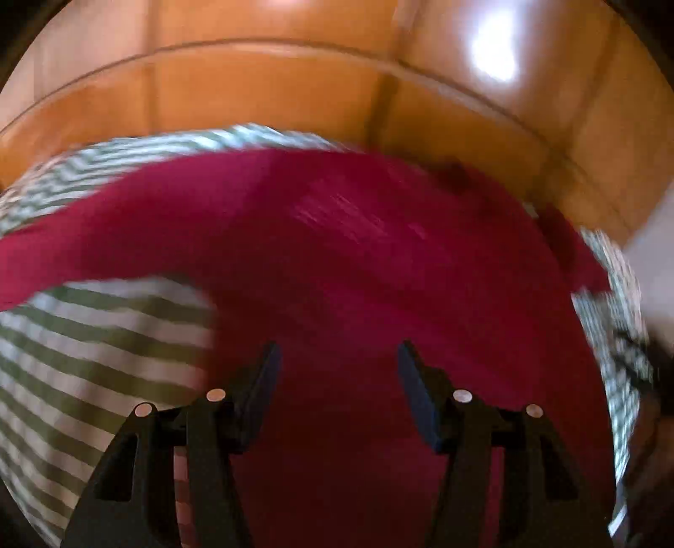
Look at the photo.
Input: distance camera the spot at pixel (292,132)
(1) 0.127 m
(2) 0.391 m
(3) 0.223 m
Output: (2) 0.391 m
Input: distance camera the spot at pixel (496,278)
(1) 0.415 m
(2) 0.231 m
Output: (2) 0.231 m
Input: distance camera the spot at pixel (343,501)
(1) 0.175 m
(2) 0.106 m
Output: (2) 0.106 m
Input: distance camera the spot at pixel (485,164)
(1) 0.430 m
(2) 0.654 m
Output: (1) 0.430 m
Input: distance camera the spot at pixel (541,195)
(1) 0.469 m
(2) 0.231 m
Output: (1) 0.469 m
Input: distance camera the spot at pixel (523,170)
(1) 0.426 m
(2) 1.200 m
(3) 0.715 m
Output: (1) 0.426 m
